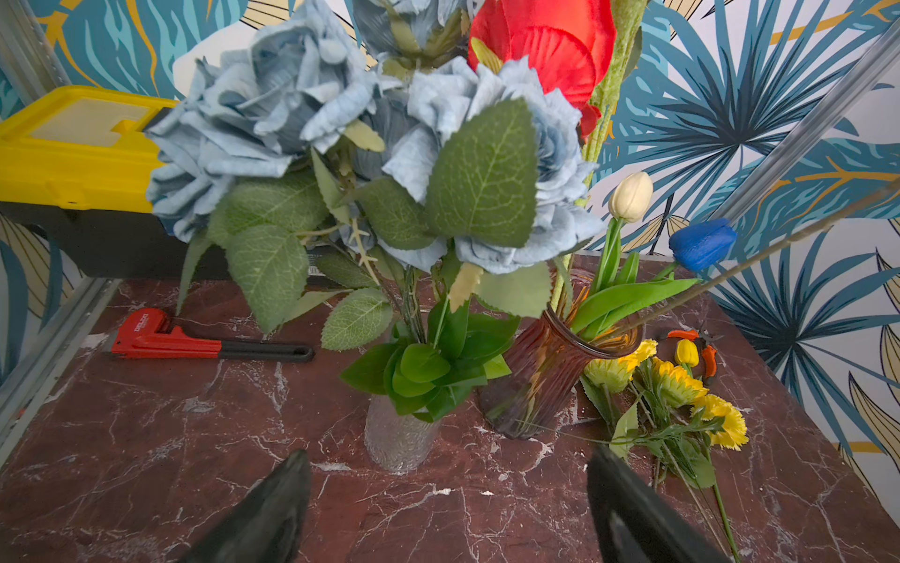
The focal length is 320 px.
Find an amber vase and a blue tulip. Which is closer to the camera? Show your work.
Amber vase: at (548, 356), depth ≈ 31.7 cm
Blue tulip: at (701, 245), depth ≈ 25.0 cm
Comparison: 25.0 < 31.7
Closer to the camera: blue tulip
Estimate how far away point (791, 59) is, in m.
0.531
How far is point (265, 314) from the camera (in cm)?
13.7
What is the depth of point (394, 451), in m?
0.324
